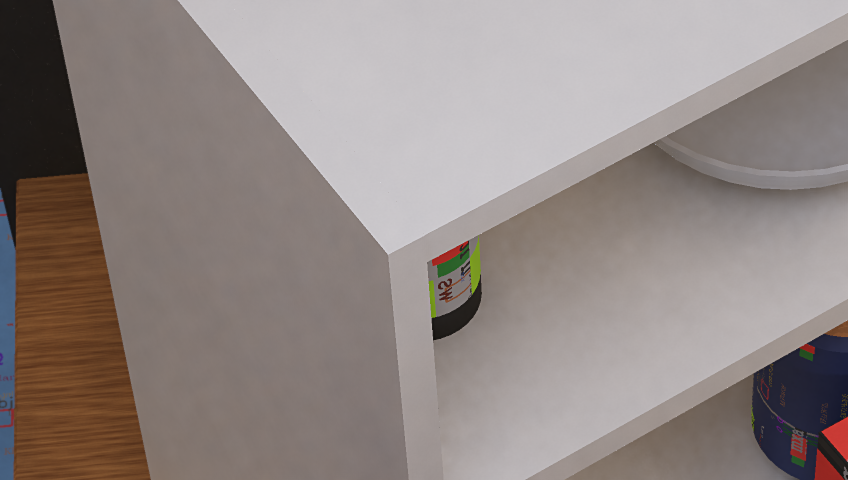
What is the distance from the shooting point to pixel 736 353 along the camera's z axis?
1246 mm

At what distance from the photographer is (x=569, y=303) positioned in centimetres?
126.6

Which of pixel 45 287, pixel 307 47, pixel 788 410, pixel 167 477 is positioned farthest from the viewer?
pixel 45 287

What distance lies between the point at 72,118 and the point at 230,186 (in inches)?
23.43

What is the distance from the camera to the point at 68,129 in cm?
177.9

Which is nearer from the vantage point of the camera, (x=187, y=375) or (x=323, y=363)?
(x=323, y=363)

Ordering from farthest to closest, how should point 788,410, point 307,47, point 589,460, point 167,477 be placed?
point 167,477, point 788,410, point 589,460, point 307,47

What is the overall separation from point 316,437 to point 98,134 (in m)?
0.179

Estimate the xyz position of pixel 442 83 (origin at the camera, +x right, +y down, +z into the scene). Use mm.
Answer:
(7, -56, 1107)

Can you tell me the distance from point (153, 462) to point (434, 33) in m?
0.484

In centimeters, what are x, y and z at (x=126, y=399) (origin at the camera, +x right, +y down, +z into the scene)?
(-16.3, 8.7, 170.5)

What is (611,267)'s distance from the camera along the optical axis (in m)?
1.276

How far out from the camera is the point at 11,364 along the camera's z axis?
2765mm

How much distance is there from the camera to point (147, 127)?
49.60 inches

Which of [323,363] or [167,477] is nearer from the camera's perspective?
[323,363]

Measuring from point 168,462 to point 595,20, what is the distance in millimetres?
475

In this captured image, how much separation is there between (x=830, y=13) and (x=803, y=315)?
0.580 ft

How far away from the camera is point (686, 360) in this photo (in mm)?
1245

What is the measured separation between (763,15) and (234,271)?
25.2 cm

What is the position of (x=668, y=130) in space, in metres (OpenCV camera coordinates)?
(0.087, -0.039, 1.105)

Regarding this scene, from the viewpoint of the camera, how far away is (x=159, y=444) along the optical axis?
1.516m

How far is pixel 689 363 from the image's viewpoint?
1.244 metres

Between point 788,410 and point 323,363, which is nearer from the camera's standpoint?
point 323,363
